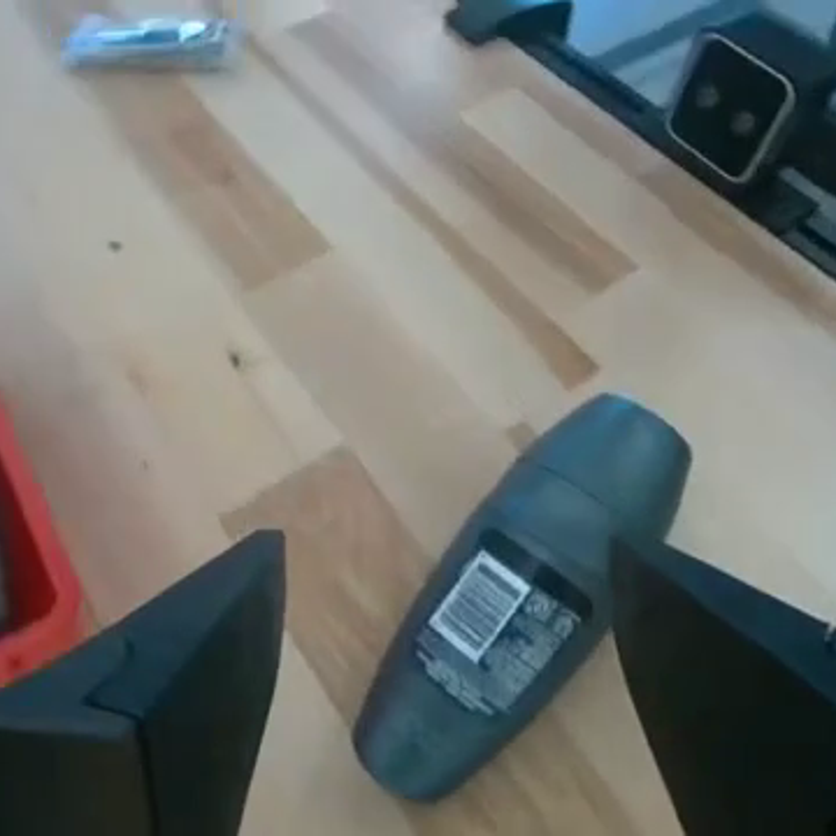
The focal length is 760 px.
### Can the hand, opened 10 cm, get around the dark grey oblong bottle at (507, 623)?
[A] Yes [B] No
A

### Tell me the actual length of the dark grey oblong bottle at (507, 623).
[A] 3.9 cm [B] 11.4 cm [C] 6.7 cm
B

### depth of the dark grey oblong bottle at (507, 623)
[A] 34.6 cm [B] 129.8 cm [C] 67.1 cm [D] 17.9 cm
D

